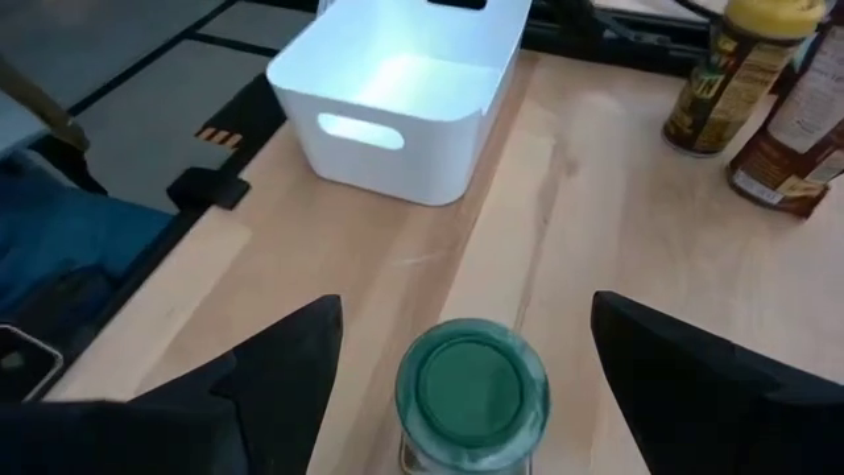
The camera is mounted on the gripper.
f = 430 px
gripper tip distance to the green lid near (471,393) (cm) = 2.5
